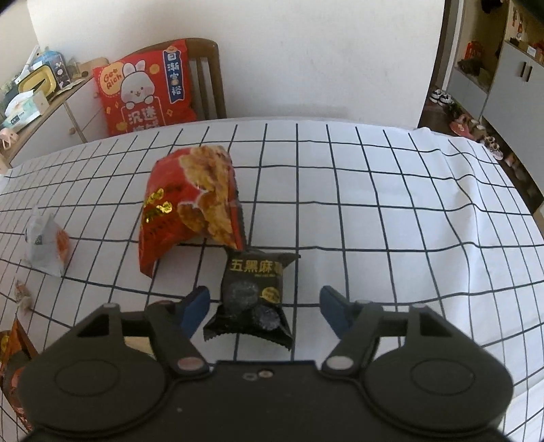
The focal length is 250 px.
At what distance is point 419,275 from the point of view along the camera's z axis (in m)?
0.172

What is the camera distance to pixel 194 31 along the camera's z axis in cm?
63.3

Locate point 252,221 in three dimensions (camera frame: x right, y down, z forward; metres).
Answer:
(-0.012, -0.009, 0.213)

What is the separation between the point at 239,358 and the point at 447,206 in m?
0.236

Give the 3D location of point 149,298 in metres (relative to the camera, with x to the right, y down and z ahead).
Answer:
(-0.092, 0.052, 0.178)

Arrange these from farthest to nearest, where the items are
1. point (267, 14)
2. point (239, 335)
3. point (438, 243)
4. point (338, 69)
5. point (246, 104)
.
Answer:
1. point (246, 104)
2. point (338, 69)
3. point (267, 14)
4. point (438, 243)
5. point (239, 335)

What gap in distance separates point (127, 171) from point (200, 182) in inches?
6.65

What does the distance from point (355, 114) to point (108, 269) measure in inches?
39.22

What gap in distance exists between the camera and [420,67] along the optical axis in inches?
26.69

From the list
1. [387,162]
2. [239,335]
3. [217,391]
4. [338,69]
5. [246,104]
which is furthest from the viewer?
[246,104]

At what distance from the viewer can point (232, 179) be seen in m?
0.194

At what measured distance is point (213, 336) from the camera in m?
0.146

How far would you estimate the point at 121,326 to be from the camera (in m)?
0.069

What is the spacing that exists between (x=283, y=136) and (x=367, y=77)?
75.4 centimetres

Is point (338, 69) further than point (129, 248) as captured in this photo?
Yes

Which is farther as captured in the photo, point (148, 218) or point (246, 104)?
point (246, 104)

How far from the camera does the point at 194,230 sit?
168 mm

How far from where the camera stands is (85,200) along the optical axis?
249mm

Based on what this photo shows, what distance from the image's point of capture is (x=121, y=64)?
23.82 inches

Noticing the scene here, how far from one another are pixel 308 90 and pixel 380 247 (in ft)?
2.747

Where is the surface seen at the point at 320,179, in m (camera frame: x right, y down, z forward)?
(0.051, -0.051, 0.236)

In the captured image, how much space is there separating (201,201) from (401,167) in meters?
0.213

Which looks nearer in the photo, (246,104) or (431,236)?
(431,236)
